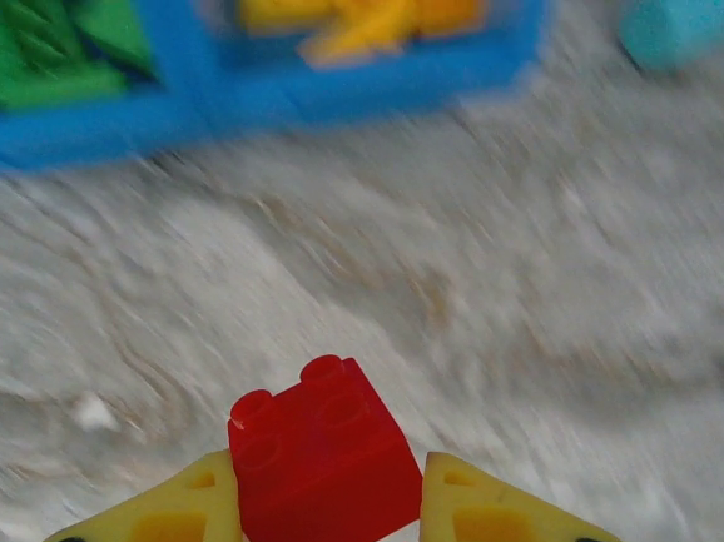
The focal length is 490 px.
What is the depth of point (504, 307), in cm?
26.3
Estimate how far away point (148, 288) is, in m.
0.276
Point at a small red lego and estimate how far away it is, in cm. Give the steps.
Position in the image: (330, 481)
Edge pixels: (239, 507), (395, 422)
Apparent size = sqrt((395 - 239)**2 + (507 - 422)**2) = 178 px
Physical size ~ 2.8 cm
Distance = focal length * physical size / apparent size = 490 * 2.8 / 178 = 7.7 cm
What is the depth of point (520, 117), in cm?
26.9
